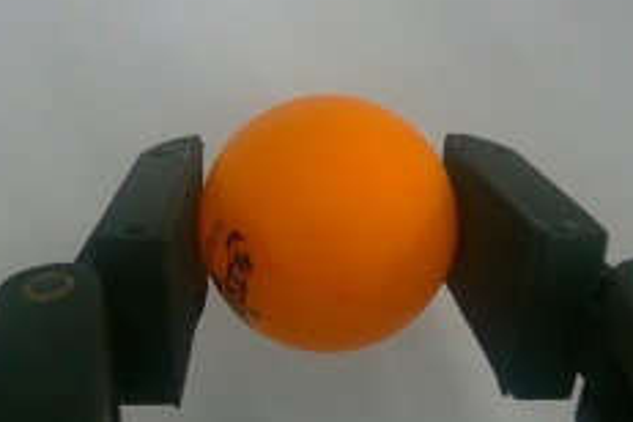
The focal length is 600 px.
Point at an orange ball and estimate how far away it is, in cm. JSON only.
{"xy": [327, 204], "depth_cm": 7.9}
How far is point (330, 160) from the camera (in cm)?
8.2
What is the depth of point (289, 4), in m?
0.16
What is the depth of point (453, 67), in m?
0.15
